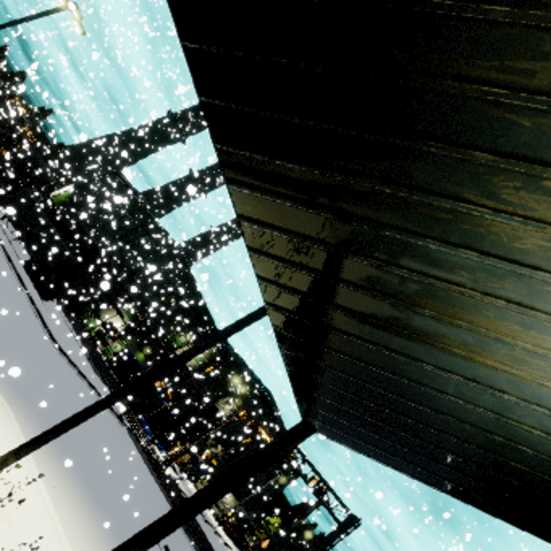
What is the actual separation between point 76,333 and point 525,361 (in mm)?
49835

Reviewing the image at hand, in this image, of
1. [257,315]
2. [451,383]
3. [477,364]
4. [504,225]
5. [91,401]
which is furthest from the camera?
[91,401]

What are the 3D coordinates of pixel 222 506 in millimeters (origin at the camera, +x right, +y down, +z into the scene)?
(-7144, 31386, 68134)

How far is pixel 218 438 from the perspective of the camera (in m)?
69.3

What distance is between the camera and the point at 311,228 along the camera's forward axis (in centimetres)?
575

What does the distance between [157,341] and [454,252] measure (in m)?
73.3

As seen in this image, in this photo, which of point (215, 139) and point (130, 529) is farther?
point (130, 529)

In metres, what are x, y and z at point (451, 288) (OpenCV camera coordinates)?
(1.76, 0.13, 4.99)

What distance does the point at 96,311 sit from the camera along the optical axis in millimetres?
66455

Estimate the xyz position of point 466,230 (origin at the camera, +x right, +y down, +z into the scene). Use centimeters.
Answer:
(169, -39, 445)

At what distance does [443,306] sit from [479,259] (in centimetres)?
82

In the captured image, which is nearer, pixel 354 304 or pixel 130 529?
pixel 354 304

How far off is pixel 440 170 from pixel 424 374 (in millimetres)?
2871

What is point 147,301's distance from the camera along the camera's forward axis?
240 feet

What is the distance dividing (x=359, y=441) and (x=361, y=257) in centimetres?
438

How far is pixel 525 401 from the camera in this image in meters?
5.33

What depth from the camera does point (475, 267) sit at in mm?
4629

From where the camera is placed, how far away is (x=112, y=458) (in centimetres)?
2645

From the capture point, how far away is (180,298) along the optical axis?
7556 cm

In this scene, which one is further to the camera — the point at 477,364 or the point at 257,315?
the point at 257,315

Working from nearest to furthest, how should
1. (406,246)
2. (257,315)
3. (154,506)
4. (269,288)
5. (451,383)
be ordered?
1. (406,246)
2. (451,383)
3. (269,288)
4. (257,315)
5. (154,506)

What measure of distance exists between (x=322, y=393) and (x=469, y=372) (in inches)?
121

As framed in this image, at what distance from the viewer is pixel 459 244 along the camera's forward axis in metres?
4.59
